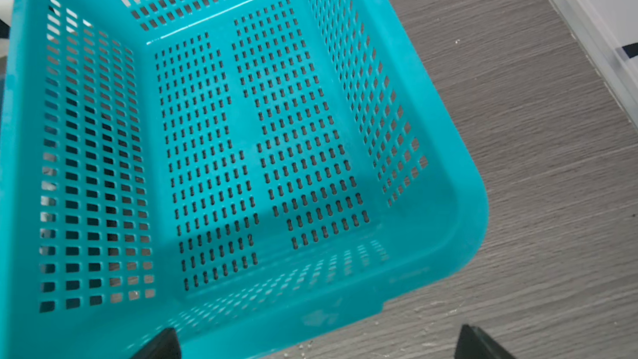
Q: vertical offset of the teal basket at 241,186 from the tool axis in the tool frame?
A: Down by 39 mm
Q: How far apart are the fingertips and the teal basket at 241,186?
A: Approx. 191 mm
